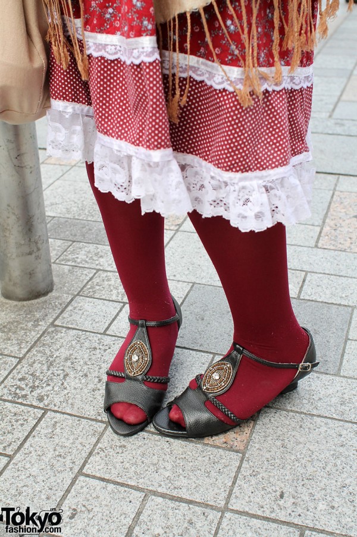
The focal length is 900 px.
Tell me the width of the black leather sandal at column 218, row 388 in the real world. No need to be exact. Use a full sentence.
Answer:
For the black leather sandal at column 218, row 388, the width is 8 centimetres.
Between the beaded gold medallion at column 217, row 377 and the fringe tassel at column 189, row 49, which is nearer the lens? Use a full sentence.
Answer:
Looking at the fringe tassel at column 189, row 49 and the beaded gold medallion at column 217, row 377, the camera sits closer to the fringe tassel.
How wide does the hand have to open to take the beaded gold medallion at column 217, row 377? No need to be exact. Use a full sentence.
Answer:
Measured across, the beaded gold medallion at column 217, row 377 comes to 3 centimetres.
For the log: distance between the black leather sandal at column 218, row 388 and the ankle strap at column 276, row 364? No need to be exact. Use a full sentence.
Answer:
The direct distance between the black leather sandal at column 218, row 388 and the ankle strap at column 276, row 364 works out to 8 centimetres.
